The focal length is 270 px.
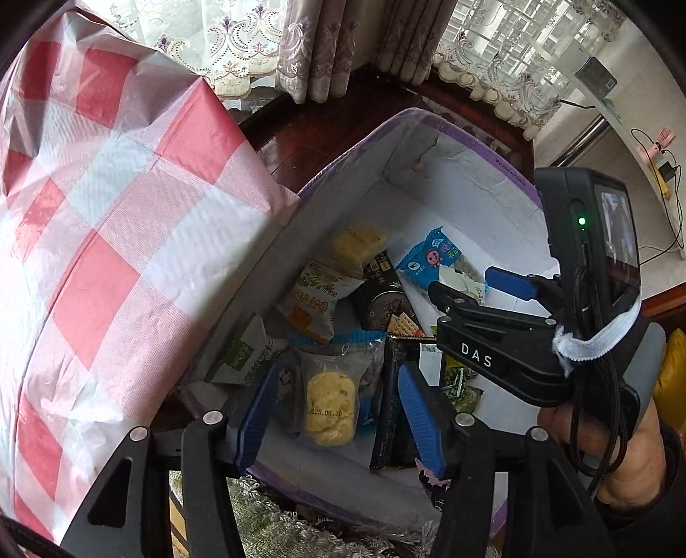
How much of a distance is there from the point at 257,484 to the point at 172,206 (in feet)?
0.476

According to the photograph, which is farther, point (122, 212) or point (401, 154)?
point (401, 154)

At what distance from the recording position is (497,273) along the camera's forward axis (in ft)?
0.672

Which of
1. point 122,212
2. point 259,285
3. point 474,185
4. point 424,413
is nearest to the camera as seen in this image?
point 424,413

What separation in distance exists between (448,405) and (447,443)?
0.059 feet

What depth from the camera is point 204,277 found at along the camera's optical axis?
105mm

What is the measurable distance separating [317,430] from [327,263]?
0.476ft

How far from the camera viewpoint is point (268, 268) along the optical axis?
176mm

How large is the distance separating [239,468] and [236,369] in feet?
0.407

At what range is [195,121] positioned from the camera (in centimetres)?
11.4

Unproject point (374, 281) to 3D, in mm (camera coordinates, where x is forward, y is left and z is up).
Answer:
(257, -30, -2)

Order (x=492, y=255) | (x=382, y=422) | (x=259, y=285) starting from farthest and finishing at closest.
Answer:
(x=492, y=255) → (x=382, y=422) → (x=259, y=285)

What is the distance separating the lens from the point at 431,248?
0.276 metres

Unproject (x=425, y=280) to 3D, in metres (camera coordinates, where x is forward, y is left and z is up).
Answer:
(0.265, -0.084, 0.000)

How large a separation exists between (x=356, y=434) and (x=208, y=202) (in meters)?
0.219

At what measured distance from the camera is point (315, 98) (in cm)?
89.8

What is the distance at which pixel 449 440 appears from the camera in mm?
63

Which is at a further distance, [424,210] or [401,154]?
[424,210]

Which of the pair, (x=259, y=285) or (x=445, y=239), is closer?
(x=259, y=285)

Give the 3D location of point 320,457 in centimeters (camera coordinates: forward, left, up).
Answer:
(18.5, 1.8, -14.6)

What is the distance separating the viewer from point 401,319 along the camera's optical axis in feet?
0.814

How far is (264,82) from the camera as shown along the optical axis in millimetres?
872

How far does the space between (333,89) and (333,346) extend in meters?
1.069
